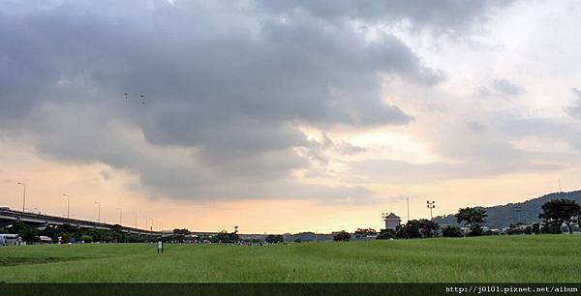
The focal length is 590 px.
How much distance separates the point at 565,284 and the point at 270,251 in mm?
44237

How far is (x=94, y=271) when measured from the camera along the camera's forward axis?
36.1 m

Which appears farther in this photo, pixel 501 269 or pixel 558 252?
pixel 558 252

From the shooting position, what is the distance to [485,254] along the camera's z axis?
45.0 meters

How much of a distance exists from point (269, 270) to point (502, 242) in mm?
43325

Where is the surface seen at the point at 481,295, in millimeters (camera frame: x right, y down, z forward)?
(6238, 4817, 19094)

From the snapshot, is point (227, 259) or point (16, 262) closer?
point (227, 259)

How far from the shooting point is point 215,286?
906 inches

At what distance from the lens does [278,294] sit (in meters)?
20.0

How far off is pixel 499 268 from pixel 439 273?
4.96 metres

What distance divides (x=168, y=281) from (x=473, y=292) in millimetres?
13792

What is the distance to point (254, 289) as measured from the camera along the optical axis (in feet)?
70.9

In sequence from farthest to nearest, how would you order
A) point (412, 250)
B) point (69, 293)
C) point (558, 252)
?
1. point (412, 250)
2. point (558, 252)
3. point (69, 293)

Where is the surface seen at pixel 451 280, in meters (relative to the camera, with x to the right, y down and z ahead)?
(6.59, 5.40, 23.92)

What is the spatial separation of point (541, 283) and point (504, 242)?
1916 inches

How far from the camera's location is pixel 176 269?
1405 inches

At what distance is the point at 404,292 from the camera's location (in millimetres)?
19719

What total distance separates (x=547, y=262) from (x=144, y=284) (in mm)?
23297

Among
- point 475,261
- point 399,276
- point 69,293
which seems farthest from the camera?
point 475,261

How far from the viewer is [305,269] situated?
32969 mm

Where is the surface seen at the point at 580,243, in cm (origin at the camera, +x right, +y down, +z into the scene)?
(2860, 941, 5772)

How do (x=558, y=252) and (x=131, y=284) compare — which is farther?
(x=558, y=252)

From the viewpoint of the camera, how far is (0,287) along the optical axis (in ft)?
81.9
